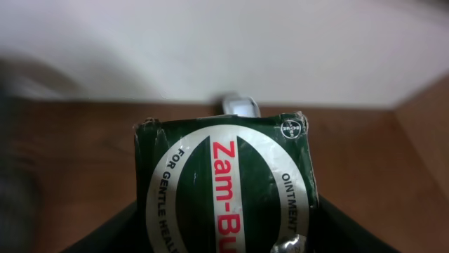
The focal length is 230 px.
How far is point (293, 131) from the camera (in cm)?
8.1
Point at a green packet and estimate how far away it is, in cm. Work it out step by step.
Location: (228, 199)
Edge pixels: (138, 189), (314, 181)
Apparent span = sqrt((314 - 138)^2 + (189 - 181)^2) = 176 px
True span ≈ 6.0 cm
Depth = focal length * true span / apparent span = 230 * 6.0 / 176 = 7.8 cm
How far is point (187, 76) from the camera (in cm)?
47.8
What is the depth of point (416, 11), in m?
0.46
